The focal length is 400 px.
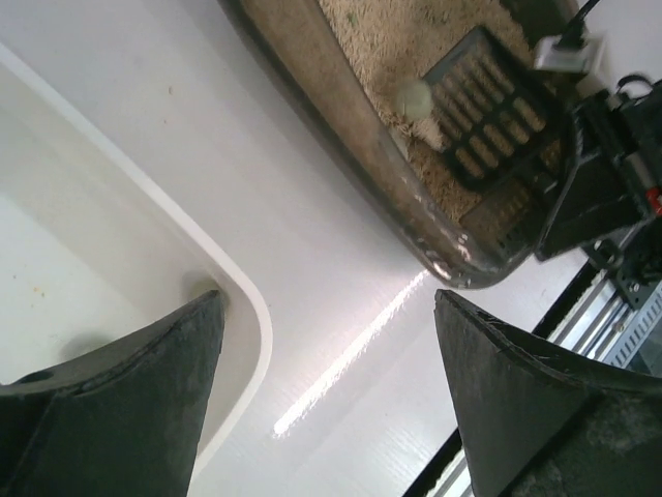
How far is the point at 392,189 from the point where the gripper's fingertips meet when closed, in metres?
0.169

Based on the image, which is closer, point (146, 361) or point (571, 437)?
point (571, 437)

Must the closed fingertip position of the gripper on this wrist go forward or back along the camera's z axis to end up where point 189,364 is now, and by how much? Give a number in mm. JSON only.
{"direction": "back", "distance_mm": 37}

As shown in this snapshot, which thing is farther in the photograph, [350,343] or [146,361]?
[350,343]

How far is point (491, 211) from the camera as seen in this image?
1.126 ft

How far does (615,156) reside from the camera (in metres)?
0.285

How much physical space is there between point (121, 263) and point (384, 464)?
30.7cm

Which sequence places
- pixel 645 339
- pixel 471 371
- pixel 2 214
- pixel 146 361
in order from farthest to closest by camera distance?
pixel 645 339
pixel 2 214
pixel 471 371
pixel 146 361

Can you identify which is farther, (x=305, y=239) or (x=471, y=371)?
(x=305, y=239)

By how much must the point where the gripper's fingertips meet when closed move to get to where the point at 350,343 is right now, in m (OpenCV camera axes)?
(0.017, 0.069, 0.227)

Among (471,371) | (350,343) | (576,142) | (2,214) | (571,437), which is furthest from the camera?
(350,343)

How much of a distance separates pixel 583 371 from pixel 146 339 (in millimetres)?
94

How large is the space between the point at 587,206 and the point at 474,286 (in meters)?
0.106

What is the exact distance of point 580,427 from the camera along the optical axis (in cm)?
6.1

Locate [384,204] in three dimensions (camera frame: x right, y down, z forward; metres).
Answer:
(0.038, -0.034, 0.310)

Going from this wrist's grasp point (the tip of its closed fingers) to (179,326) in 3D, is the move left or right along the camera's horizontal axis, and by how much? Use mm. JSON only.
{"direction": "left", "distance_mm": 39}

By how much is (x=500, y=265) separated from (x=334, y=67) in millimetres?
204

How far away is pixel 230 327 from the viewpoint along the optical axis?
1.048ft

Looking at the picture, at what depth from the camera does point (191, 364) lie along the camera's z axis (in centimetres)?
11.4

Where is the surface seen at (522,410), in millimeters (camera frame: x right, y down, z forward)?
(38, 32, 80)

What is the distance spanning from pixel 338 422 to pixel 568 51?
36.4 centimetres

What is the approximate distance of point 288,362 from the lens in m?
0.356

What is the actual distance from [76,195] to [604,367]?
0.324 meters

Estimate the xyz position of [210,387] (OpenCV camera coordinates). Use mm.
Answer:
(-41, 45, 132)

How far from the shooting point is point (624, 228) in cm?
30.3

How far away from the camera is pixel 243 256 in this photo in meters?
0.337

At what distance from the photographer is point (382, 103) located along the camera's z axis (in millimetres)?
362
